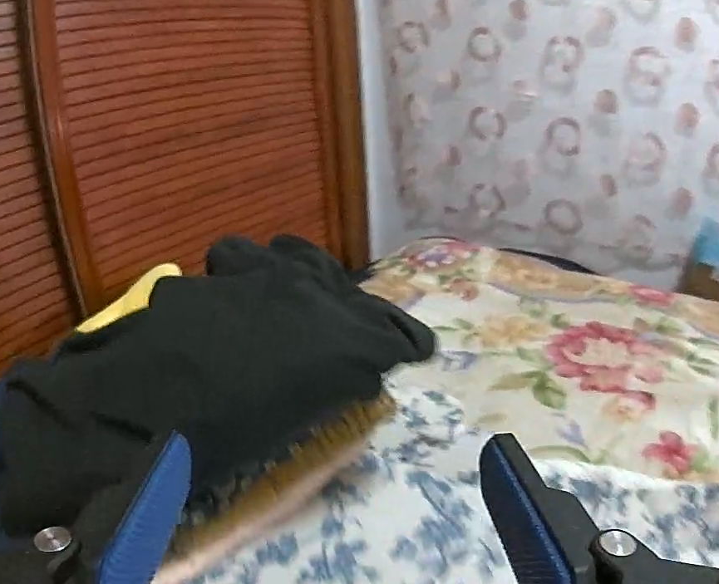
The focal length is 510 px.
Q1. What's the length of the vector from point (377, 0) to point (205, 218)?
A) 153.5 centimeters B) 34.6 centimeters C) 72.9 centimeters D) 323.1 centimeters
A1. A) 153.5 centimeters

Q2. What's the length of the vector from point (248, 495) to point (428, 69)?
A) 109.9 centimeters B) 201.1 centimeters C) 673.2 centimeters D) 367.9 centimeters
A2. B) 201.1 centimeters

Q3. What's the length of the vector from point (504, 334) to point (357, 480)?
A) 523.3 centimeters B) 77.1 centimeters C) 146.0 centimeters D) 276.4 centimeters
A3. B) 77.1 centimeters

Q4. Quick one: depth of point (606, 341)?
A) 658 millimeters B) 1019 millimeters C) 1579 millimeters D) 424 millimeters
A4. B) 1019 millimeters

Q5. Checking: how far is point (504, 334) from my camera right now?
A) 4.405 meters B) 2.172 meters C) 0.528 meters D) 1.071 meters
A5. D) 1.071 meters

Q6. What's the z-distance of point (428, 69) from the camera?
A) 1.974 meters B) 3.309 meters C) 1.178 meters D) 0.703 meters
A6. A) 1.974 meters

